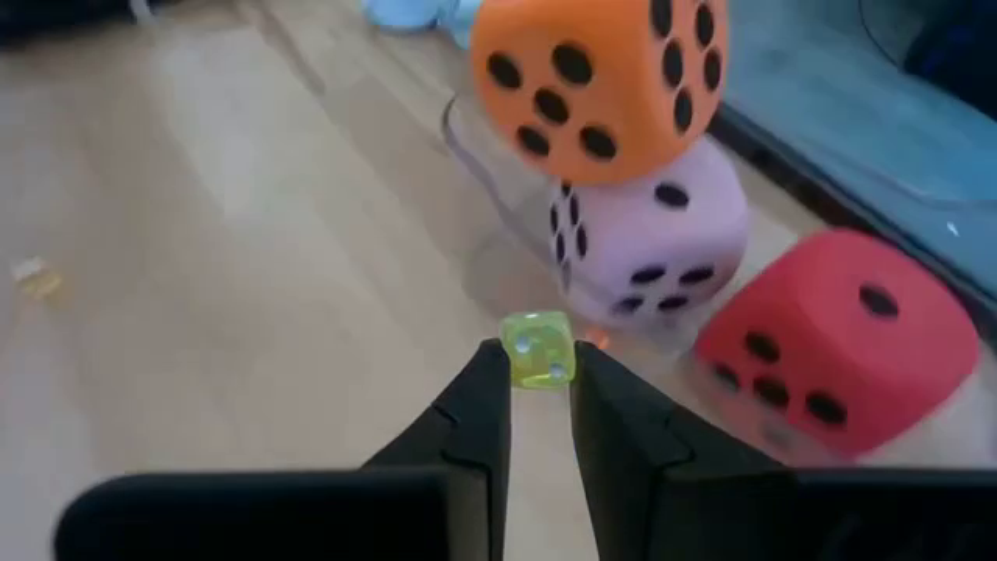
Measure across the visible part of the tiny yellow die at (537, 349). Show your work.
True span: about 1.6 cm
Opposite edges: (535, 313), (541, 389)
Span in pixels = sqrt((541 - 535)^2 + (389 - 313)^2) = 76 px
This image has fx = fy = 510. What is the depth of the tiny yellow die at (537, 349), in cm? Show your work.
Depth = focal length * true span / span in pixels = 510 * 1.6 / 76 = 10.7 cm
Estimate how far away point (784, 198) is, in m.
0.359
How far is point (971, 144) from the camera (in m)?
1.771
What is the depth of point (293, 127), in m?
0.347
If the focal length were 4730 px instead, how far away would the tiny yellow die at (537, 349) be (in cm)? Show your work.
Depth = focal length * true span / span in pixels = 4730 * 1.6 / 76 = 99.6 cm
